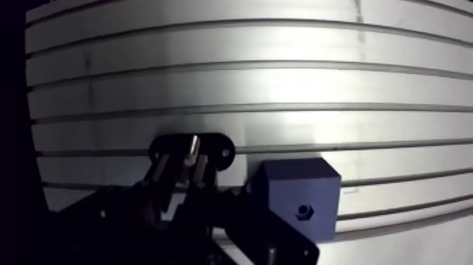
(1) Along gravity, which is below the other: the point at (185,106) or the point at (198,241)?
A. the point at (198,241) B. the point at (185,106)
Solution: B. the point at (185,106)
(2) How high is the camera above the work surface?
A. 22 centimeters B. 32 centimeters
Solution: B. 32 centimeters
